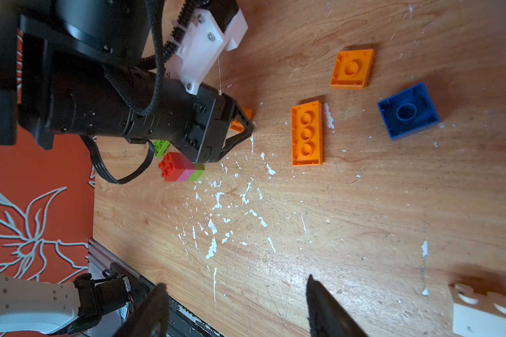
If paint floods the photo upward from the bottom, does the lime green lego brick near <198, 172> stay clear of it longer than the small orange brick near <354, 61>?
no
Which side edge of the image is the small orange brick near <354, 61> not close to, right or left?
left
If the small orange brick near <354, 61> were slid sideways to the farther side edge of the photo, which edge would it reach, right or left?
left
